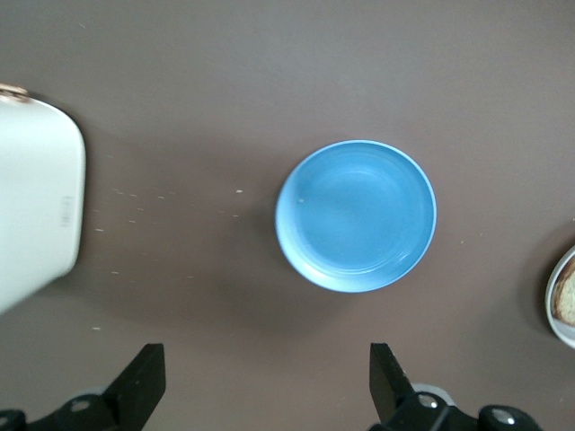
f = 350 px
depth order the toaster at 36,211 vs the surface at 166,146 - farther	surface at 166,146
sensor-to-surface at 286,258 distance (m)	0.476
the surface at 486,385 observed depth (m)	0.534
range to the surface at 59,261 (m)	0.429
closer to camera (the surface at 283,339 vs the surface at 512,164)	surface at 512,164
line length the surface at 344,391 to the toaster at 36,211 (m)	0.481
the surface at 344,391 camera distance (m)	0.541
